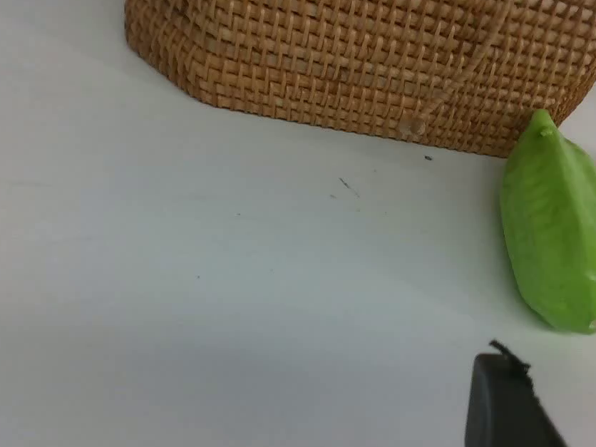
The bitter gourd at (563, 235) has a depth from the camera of 26.8 centimetres.
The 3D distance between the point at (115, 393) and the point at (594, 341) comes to 21.4 centimetres.
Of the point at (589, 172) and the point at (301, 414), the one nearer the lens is the point at (301, 414).
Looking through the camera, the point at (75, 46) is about 32.5 centimetres away.
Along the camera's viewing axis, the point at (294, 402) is 22.2 centimetres out.
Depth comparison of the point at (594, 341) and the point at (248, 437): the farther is the point at (594, 341).
